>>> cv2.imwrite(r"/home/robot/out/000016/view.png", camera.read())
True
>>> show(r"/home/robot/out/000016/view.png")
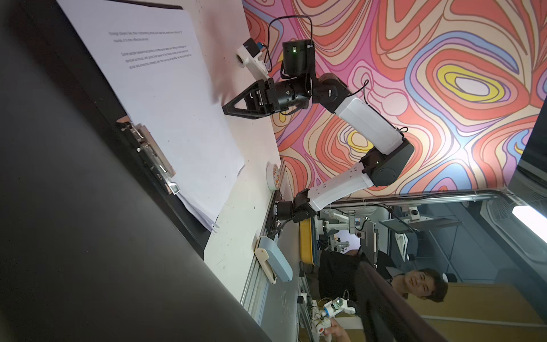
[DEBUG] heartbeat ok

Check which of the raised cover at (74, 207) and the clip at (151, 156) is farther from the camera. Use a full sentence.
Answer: Between the raised cover at (74, 207) and the clip at (151, 156), the more distant from the lens is the clip.
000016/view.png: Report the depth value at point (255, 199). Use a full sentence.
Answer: The depth at point (255, 199) is 54.5 centimetres.
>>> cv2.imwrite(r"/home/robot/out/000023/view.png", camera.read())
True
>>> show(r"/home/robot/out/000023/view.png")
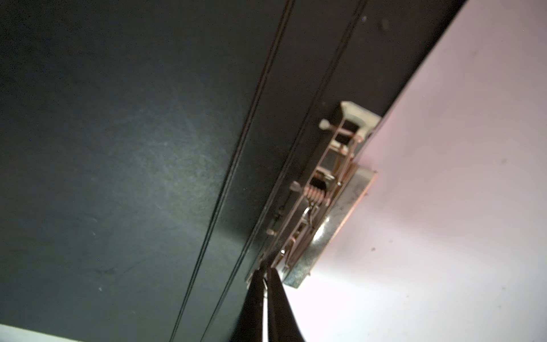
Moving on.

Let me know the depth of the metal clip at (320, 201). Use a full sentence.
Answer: From the viewpoint of this photo, the metal clip at (320, 201) is 8.1 centimetres away.
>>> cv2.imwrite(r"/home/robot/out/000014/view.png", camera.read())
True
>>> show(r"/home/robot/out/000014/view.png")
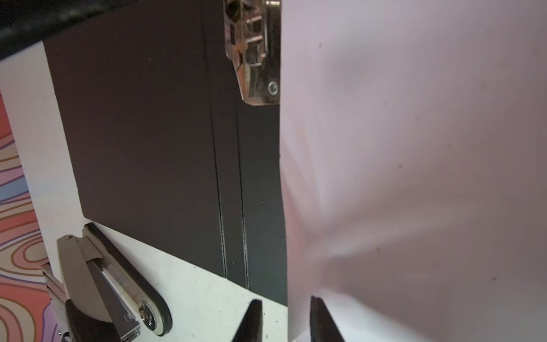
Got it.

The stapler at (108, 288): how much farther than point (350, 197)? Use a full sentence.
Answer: The depth gap between point (350, 197) and the farther stapler at (108, 288) is 13.3 centimetres.
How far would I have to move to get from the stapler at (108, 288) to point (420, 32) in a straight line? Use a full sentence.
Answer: Between the stapler at (108, 288) and point (420, 32), the distance is 30.4 centimetres.
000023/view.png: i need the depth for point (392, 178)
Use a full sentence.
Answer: From the look of it, point (392, 178) is 7.9 centimetres from the camera.
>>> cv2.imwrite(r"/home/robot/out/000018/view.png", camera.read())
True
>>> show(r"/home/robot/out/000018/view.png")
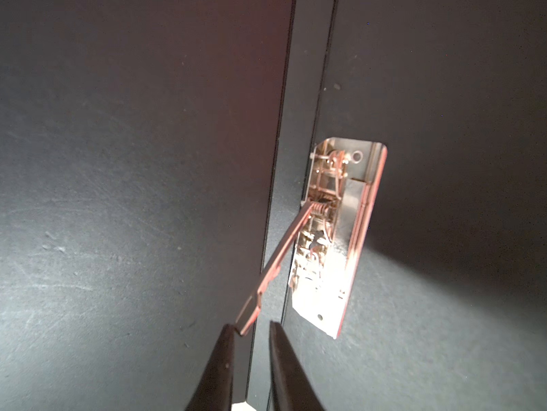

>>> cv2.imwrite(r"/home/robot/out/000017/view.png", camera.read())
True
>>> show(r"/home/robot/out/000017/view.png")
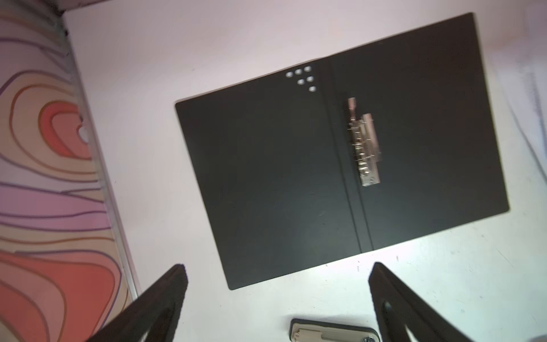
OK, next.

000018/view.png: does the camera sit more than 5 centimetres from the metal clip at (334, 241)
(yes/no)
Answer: yes
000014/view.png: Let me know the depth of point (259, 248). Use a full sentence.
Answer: The z-distance from the camera to point (259, 248) is 13.5 centimetres.
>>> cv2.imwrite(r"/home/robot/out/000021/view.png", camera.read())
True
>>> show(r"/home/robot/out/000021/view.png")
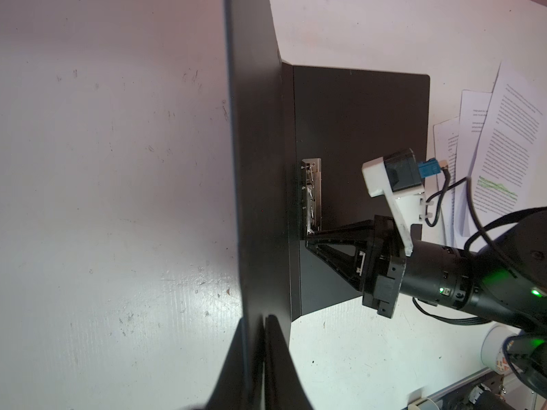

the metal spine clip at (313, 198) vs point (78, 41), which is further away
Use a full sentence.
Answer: Seen from the camera, of the metal spine clip at (313, 198) and point (78, 41) the further one is the metal spine clip at (313, 198).
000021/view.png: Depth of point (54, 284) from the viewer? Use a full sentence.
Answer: The distance between the lens and point (54, 284) is 20.3 centimetres.
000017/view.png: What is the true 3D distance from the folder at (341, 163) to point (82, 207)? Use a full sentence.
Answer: A string stretched from the folder at (341, 163) to point (82, 207) would measure 44.2 centimetres.
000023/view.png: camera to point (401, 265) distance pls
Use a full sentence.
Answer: Measured from the camera, point (401, 265) is 9.8 centimetres away.
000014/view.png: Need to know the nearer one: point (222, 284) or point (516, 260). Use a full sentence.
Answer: When point (222, 284) and point (516, 260) are compared by distance to the camera, the closer is point (516, 260).
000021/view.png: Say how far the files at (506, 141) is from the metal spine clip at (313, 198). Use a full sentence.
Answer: distance from the files at (506, 141) to the metal spine clip at (313, 198) is roughly 44.0 centimetres
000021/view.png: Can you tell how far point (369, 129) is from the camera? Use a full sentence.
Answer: The picture puts point (369, 129) at a depth of 33.3 centimetres.
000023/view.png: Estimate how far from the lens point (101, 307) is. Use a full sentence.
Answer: Point (101, 307) is at a depth of 11.9 centimetres.
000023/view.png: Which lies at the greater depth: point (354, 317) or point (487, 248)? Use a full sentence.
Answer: Comparing point (487, 248) and point (354, 317), the more distant object is point (354, 317).
